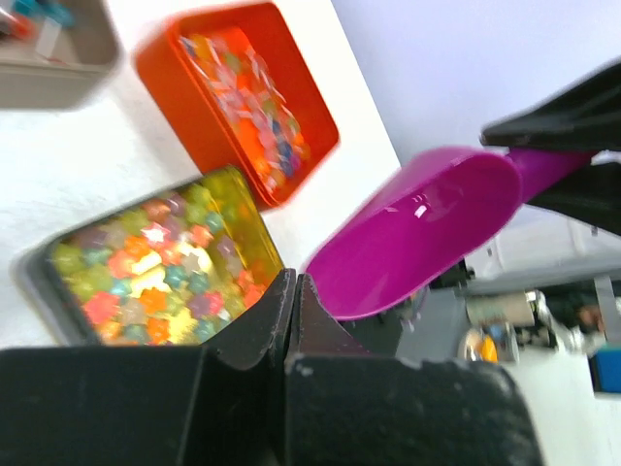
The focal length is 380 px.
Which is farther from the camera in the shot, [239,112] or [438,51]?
[438,51]

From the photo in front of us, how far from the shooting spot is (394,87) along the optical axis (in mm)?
772

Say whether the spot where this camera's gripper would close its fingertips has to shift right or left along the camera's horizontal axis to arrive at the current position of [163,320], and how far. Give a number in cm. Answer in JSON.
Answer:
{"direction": "left", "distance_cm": 10.8}

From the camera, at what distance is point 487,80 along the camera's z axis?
0.70 m

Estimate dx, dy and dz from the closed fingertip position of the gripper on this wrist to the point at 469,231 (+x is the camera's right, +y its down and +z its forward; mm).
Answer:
(86, -20, 41)

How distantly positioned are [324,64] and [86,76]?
454 mm

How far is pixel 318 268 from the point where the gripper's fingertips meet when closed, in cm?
2.6

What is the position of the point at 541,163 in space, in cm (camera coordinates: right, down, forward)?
(12.2, -3.9, 19.8)

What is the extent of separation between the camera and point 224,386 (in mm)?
44

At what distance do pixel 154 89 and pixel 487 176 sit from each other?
285 mm

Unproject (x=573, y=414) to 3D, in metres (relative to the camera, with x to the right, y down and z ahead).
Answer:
(0.690, 0.459, 0.980)

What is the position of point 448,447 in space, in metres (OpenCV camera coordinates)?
(0.011, 0.016, 0.029)

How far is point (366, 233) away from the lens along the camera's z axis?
18.0cm

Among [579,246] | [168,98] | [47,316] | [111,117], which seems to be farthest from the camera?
[579,246]

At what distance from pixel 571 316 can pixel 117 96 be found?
106.9 centimetres

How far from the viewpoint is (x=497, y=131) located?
0.686 feet

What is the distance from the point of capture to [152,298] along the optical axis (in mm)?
292

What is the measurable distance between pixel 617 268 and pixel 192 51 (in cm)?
77.0

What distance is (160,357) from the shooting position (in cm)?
3.3

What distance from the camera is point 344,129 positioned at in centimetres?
63.5

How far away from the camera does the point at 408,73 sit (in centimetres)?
74.5

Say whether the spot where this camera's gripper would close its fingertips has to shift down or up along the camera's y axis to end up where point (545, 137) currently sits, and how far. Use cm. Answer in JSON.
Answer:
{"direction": "up", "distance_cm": 6.8}

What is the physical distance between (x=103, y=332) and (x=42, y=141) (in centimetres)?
13.8

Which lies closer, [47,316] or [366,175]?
[47,316]

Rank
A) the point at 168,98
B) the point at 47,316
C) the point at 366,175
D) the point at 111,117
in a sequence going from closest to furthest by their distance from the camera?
the point at 47,316
the point at 111,117
the point at 168,98
the point at 366,175

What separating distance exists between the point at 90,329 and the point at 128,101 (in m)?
0.20

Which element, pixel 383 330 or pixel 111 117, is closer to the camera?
pixel 111 117
